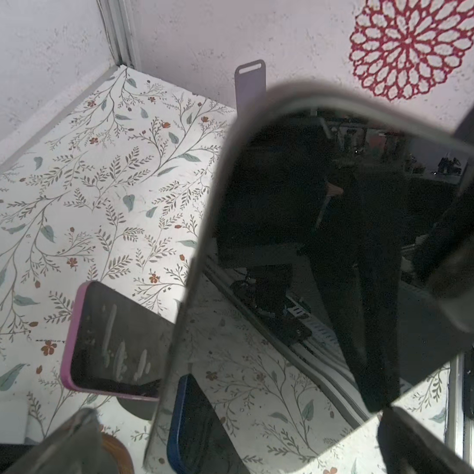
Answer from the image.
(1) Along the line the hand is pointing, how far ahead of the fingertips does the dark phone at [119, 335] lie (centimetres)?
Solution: Approx. 12.0 centimetres.
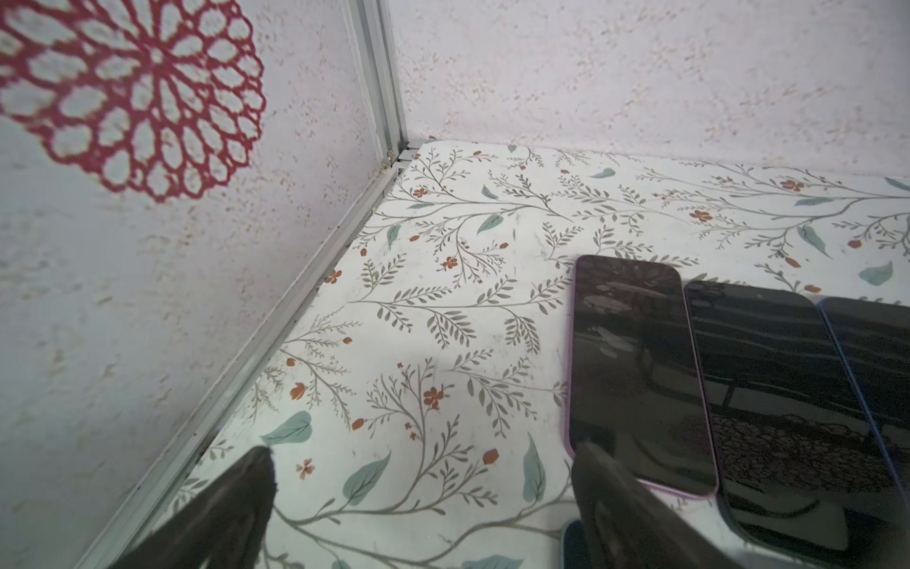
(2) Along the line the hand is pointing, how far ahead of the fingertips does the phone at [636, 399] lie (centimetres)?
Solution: Approx. 7.4 centimetres.
